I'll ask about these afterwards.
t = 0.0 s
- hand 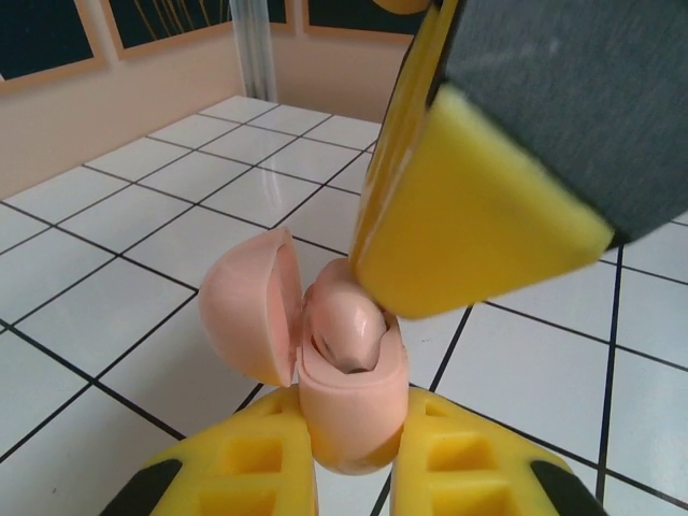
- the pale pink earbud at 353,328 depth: 7.3 cm
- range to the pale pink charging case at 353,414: 7.0 cm
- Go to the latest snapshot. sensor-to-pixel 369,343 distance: 7.3 cm
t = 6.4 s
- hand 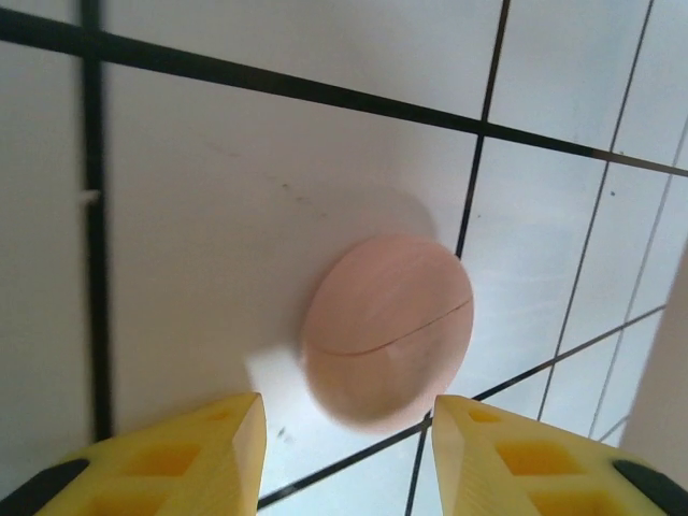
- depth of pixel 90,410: 7.5 cm
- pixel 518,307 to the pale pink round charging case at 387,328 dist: 10.1 cm
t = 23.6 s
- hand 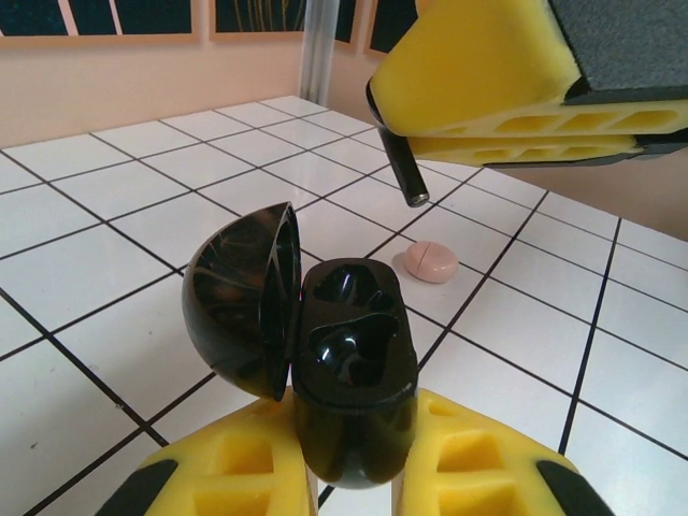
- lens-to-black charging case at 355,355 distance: 7.2 cm
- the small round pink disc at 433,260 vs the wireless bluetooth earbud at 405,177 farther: the small round pink disc
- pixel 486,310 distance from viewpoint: 36.7 cm
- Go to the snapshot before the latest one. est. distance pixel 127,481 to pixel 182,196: 4.5 cm
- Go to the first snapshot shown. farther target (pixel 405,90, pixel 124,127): pixel 124,127
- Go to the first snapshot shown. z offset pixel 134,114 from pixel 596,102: 52.5 cm
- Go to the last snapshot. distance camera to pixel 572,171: 65.1 cm
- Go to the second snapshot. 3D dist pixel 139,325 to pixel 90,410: 1.7 cm
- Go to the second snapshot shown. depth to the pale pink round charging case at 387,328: 9.0 cm
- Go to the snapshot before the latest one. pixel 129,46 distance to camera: 6.4 cm
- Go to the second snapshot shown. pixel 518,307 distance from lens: 17.0 cm
